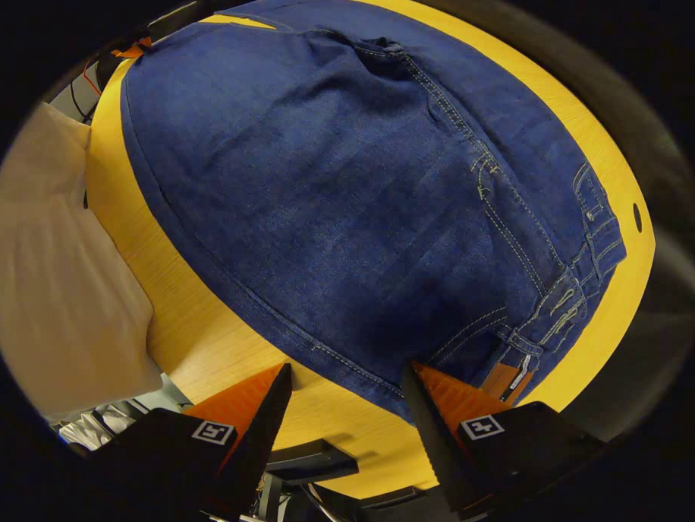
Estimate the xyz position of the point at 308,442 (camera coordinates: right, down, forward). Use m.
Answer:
(-0.028, 0.151, 0.134)

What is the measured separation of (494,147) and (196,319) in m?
0.234

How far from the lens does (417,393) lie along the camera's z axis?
10.3cm

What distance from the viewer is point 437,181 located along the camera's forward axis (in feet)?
0.433

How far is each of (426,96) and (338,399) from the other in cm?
23.5

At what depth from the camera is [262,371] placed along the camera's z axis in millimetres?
130

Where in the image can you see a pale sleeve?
(64, 267)

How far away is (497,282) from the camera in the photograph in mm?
134

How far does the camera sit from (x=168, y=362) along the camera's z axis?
0.408ft

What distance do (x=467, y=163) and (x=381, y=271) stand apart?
96 millimetres

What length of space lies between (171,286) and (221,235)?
0.050 m

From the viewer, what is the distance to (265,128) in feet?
0.409

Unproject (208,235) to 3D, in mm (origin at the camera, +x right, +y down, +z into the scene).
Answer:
(-80, -17, 127)

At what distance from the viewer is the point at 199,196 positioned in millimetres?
126

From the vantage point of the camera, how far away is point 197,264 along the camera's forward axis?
0.126 meters
